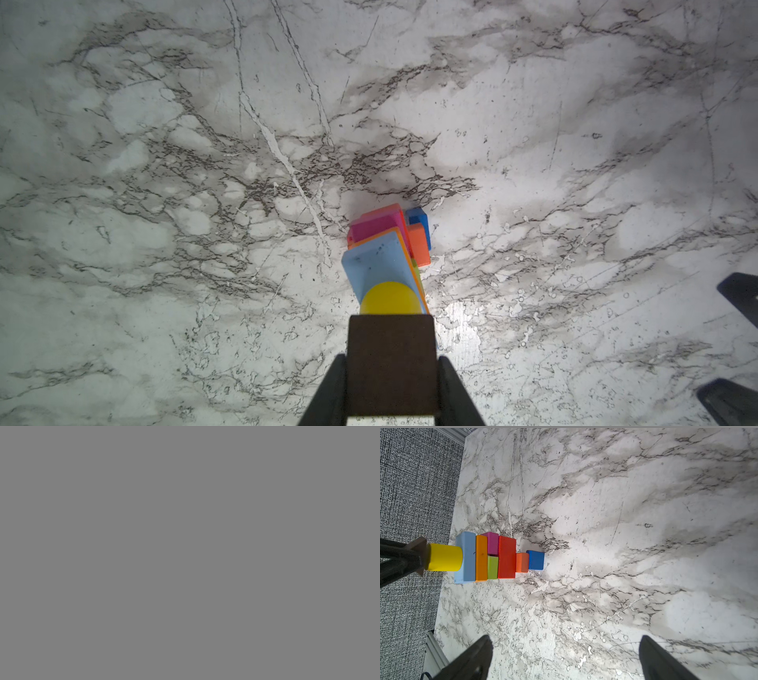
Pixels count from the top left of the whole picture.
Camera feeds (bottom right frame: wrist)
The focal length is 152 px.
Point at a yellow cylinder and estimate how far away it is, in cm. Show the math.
Pixel: (444, 557)
Opposite edges: (443, 571), (446, 545)
Size in pixels = sqrt((446 - 443)^2 + (571 - 545)^2) = 26 px
Physical size ≈ 2.9 cm
Distance = focal length * physical size / size in pixels = 152 * 2.9 / 26 = 17.0 cm
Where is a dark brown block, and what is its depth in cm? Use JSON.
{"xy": [422, 556], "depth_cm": 15.6}
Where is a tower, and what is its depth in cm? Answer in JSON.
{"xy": [486, 557], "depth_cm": 20.8}
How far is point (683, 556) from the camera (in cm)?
15.6
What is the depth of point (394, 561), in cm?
14.8
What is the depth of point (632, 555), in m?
0.185
